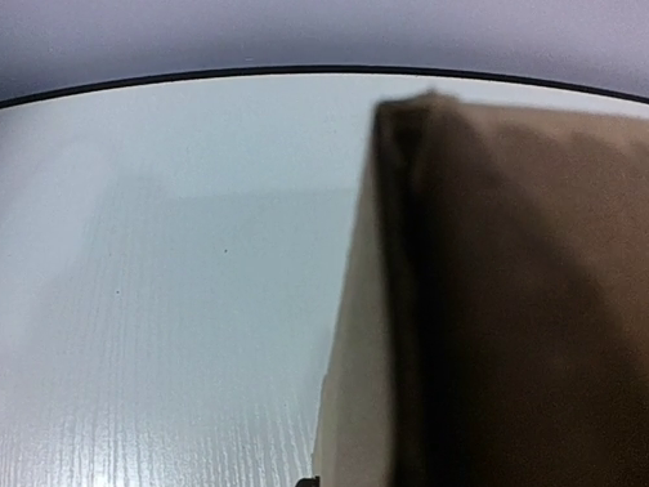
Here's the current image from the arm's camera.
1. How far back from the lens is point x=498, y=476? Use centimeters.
17.2cm
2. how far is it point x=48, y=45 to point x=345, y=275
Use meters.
0.318m
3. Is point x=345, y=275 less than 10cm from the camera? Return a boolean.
false
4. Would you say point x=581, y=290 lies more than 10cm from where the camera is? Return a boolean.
true
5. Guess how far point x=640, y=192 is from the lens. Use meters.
0.285m
